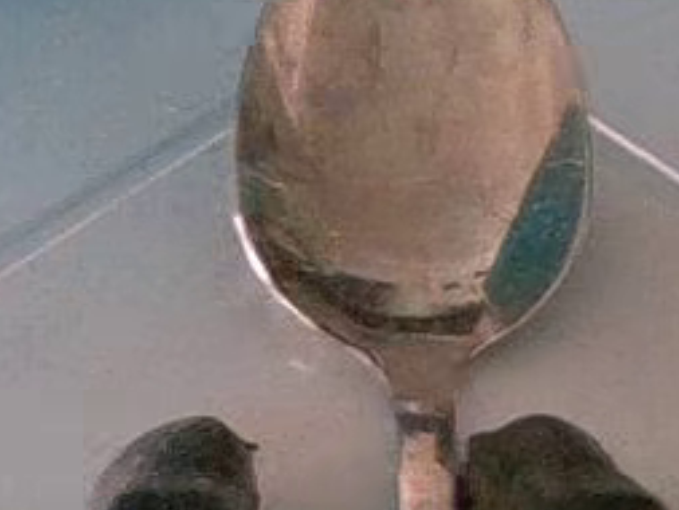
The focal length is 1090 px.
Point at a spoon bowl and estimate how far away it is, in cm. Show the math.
Location: (409, 84)
Edges: (241, 132), (583, 97)
Size in pixels = sqrt((583 - 241)^2 + (132 - 97)^2) = 344 px
Actual size: about 4.1 cm
Distance from the camera = focal length * actual size / size in pixels = 1090 * 4.1 / 344 = 13.0 cm
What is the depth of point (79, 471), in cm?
11.0
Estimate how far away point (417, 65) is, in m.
0.127
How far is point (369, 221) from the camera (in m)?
0.123
